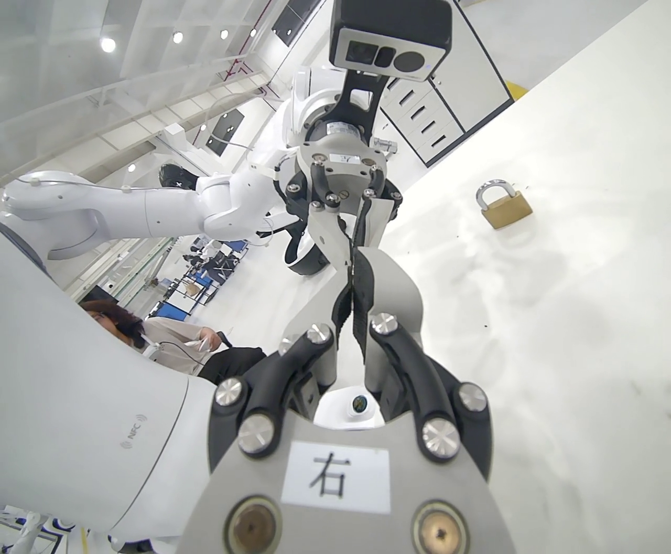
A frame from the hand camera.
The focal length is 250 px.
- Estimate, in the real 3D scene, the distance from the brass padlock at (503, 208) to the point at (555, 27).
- 283.0 centimeters
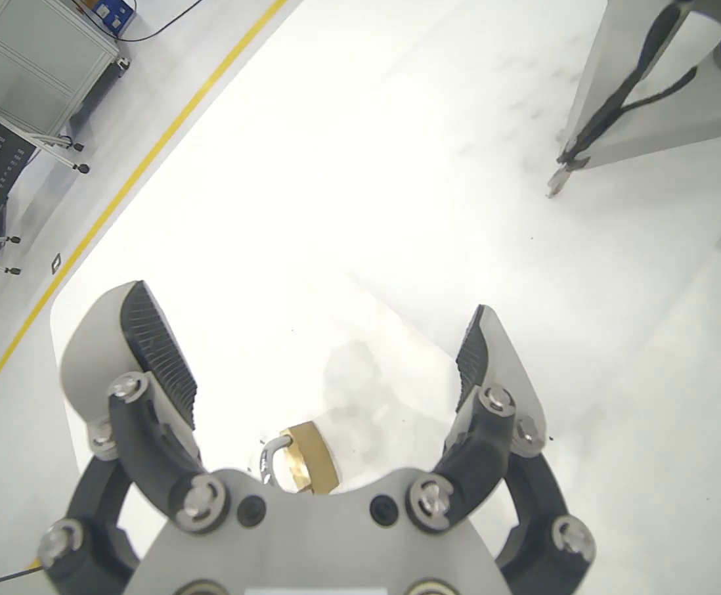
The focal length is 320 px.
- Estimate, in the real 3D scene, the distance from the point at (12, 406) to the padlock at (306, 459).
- 265.2 centimeters
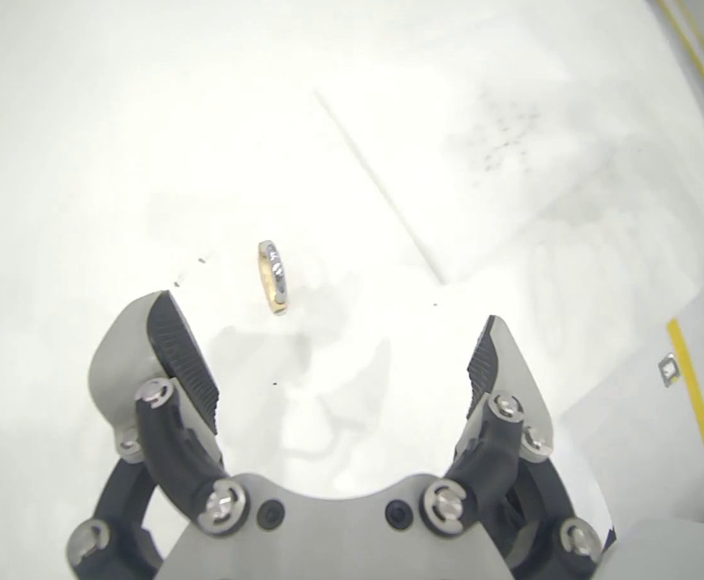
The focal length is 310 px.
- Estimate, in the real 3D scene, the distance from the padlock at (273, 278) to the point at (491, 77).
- 30.6 centimeters
